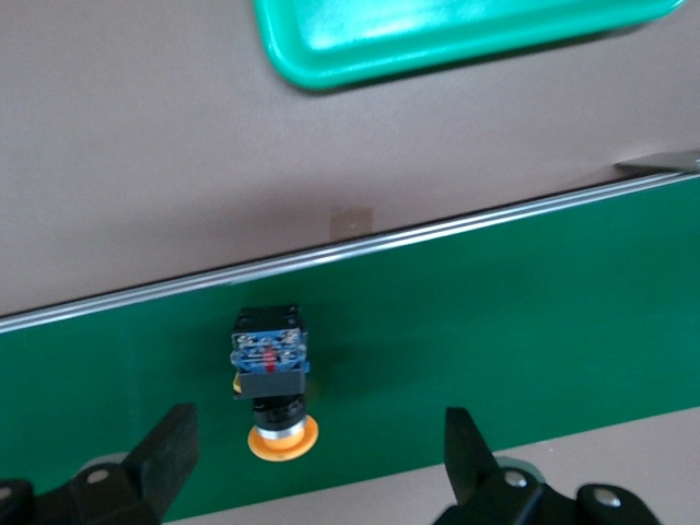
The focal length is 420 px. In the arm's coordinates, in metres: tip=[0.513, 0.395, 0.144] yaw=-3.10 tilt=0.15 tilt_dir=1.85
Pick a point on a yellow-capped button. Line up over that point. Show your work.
Yellow-capped button: at (269, 376)
Spot straight below the gripper: (327, 334)
Gap right in the image: about -0.025 m
Gap up in the image: about 0.002 m
Image right, in the arm's axes = (cos(yaw), sin(yaw)) = (cos(-3.10), sin(-3.10)) = (-0.999, -0.042)
Image up, in the arm's axes = (-sin(yaw), cos(yaw)) = (0.042, -0.999)
Move = gap right * image right + gap up * image up = -0.025 * (-0.999, -0.042) + 0.002 * (0.042, -0.999) = (0.025, -0.001) m
Target = tip + move = (0.513, 0.395) + (0.025, -0.001) = (0.538, 0.394) m
Length of the move = sqrt(0.025^2 + (-0.001)^2) = 0.025 m
Lined up before moving (within 0.02 m)? 0.025 >= 0.02, so no
